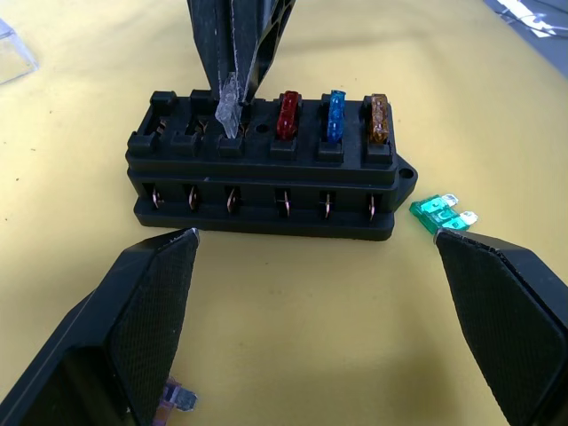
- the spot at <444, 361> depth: 9.5 centimetres
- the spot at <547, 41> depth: 18.8 centimetres
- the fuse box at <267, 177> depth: 11.3 centimetres
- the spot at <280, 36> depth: 12.1 centimetres
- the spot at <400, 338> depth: 10.0 centimetres
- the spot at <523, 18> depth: 20.3 centimetres
